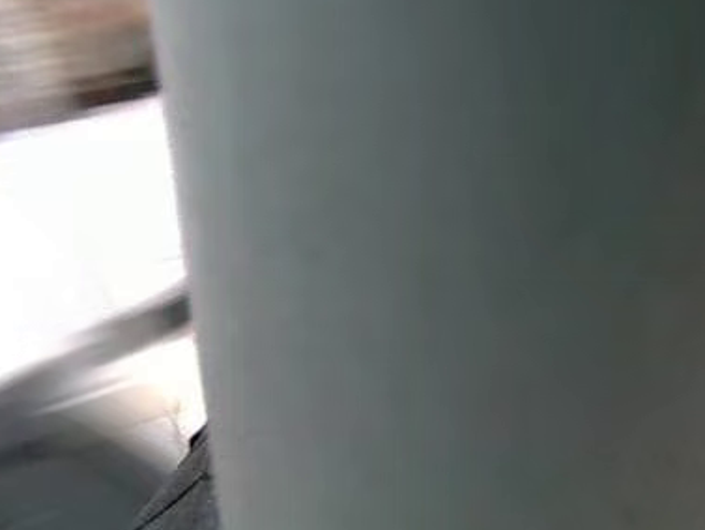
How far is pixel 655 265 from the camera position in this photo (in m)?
0.039

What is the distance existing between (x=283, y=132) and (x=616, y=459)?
0.090 ft

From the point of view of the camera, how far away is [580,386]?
0.042m

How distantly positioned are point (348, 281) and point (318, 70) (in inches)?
0.47

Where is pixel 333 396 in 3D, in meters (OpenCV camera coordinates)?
(-0.001, 0.008, 0.048)

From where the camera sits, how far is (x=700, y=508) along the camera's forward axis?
4.5cm

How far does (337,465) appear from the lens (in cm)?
4.9

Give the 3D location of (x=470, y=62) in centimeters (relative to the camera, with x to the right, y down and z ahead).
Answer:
(0.6, -1.0, 3.8)

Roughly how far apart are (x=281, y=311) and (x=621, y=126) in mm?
23

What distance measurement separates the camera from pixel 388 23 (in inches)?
1.53

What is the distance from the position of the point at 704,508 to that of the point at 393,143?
0.096 ft

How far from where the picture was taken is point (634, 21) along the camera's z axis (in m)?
0.036

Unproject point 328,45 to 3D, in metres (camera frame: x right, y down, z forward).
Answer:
(-0.001, -0.012, 0.041)

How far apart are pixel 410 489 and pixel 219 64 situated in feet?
0.094

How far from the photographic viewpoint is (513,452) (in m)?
0.045

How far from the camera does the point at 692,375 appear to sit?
4.2cm

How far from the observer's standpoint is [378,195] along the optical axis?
4.2cm
